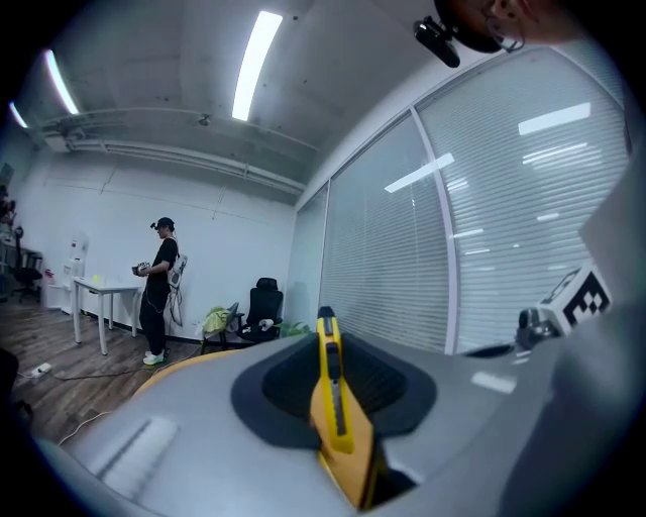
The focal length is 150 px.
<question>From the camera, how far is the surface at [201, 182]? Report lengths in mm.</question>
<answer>The camera is 2038 mm from the surface at [201, 182].</answer>
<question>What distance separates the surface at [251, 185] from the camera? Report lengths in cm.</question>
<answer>The camera is 251.5 cm from the surface at [251, 185].</answer>
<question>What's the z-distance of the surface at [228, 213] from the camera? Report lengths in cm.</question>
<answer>225.2 cm.</answer>
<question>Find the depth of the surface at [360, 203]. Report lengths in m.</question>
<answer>About 1.136 m from the camera.</answer>
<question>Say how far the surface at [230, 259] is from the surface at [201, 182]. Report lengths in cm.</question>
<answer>The distance is about 148.3 cm.</answer>
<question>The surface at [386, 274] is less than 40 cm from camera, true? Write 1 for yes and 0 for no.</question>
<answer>0</answer>
